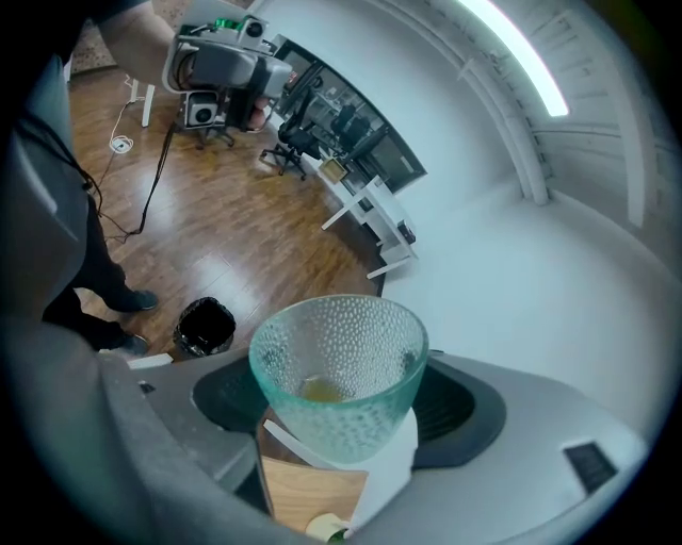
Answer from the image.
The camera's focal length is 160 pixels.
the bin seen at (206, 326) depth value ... 0.67 m
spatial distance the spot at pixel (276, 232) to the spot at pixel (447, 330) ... 1.57 m
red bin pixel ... not in frame
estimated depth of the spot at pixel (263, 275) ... 1.13 m
